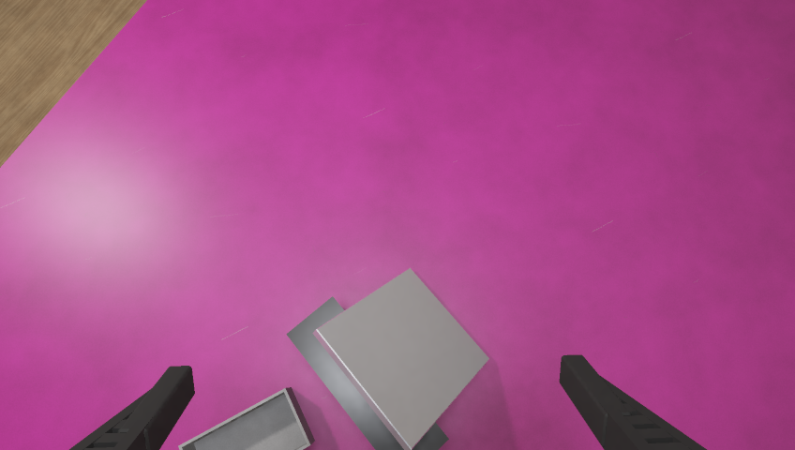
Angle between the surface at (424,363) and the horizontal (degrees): 37
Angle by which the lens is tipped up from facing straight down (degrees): 18
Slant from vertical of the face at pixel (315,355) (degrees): 90
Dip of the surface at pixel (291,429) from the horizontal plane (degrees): 0
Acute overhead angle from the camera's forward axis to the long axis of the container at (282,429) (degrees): 57
